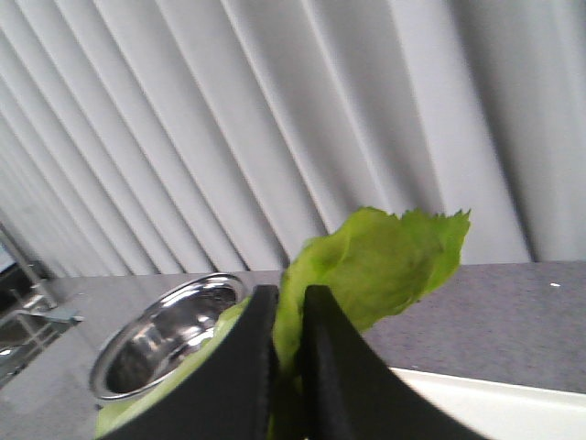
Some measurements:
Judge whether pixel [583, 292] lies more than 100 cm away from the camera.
nope
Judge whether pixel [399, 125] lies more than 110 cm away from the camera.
nope
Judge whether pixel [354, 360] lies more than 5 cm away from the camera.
yep
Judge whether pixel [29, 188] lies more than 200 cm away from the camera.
nope
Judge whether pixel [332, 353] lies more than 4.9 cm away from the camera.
yep
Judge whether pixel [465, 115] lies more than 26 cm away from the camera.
yep
